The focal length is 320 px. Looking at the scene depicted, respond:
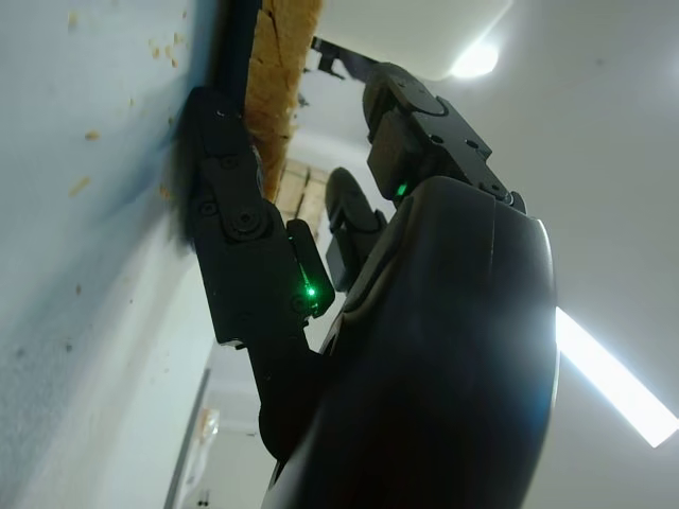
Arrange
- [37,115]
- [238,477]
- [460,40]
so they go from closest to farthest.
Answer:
[37,115] → [460,40] → [238,477]

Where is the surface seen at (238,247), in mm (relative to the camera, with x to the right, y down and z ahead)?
(-22, 0, 76)

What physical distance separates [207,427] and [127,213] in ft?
6.393

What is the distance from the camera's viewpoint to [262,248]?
0.077 metres

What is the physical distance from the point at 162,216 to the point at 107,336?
0.113 feet

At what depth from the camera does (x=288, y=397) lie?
0.067 meters

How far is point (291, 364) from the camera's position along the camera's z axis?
0.069 meters

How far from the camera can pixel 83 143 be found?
43mm

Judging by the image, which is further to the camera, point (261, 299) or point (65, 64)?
point (261, 299)

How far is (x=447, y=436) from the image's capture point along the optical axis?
0.164 feet

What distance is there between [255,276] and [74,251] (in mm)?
35

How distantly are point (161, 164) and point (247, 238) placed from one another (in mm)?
27

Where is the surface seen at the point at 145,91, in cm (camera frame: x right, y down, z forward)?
(-3.3, -2.9, 5.8)

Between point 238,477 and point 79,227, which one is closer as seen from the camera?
point 79,227

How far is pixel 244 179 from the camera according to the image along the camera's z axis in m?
0.082

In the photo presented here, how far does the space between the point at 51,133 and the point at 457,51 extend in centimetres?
32.2

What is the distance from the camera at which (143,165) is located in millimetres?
66

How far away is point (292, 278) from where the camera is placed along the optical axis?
0.247 ft

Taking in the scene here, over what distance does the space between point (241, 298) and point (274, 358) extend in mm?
15

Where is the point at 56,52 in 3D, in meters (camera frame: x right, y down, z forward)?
(-0.029, -0.021, 0.033)

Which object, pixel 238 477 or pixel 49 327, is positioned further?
pixel 238 477

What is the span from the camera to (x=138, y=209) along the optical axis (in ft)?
0.227

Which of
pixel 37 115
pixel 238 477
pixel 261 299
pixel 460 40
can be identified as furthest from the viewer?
pixel 238 477
